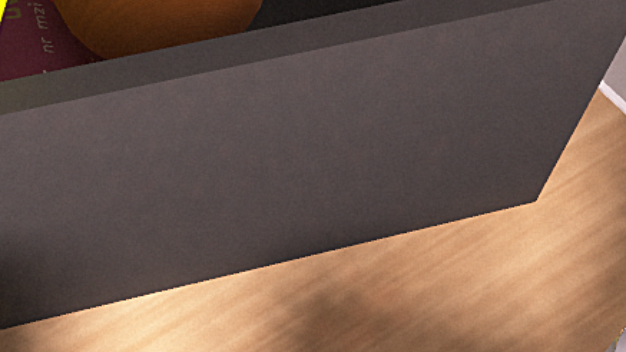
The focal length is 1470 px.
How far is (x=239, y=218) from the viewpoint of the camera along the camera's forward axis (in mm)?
542

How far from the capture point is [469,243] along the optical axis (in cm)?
60.8

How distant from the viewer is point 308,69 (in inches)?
17.84

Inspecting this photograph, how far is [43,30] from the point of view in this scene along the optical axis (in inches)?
21.12
